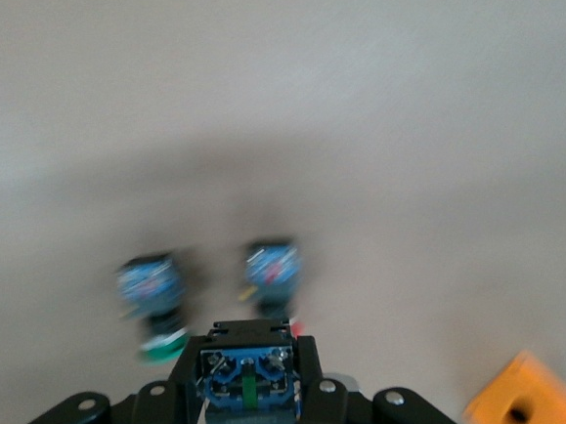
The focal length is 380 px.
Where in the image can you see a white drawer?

No white drawer in view

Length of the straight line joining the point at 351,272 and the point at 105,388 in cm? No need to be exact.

24 cm

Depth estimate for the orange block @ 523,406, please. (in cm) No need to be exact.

29 cm

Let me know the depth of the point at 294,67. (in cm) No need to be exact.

27 cm

